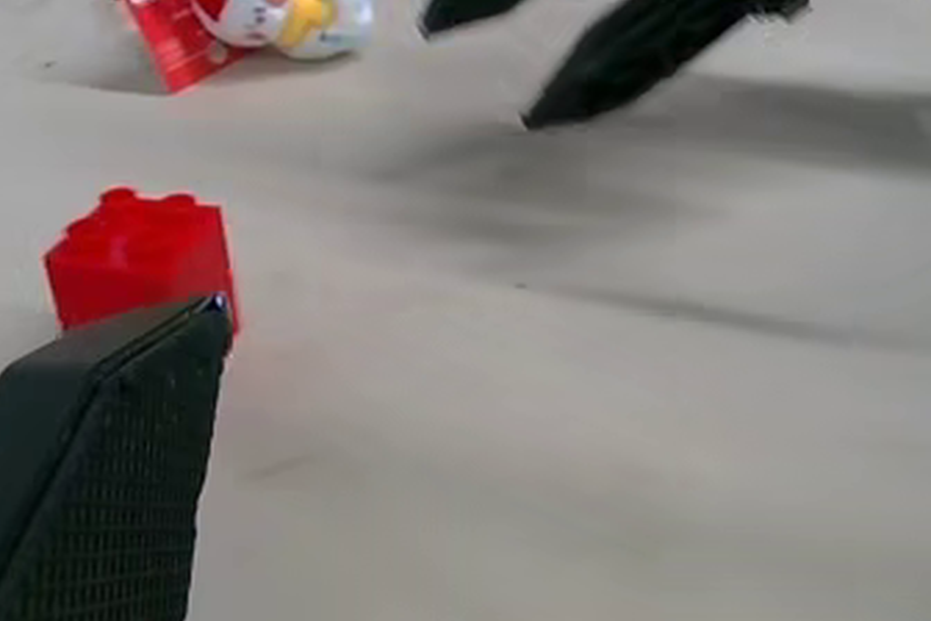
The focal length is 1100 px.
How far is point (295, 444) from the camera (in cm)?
25.6
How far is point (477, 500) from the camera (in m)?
0.24
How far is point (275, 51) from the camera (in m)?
0.46
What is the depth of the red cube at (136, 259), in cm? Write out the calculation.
Real span ≈ 4.1 cm
Edge pixels: (45, 258), (228, 261)
Apparent span = √((228 - 45)² + (261 - 258)²) = 183 px
Distance = focal length × real span / apparent span = 1100 × 4.1 / 183 = 24.6 cm
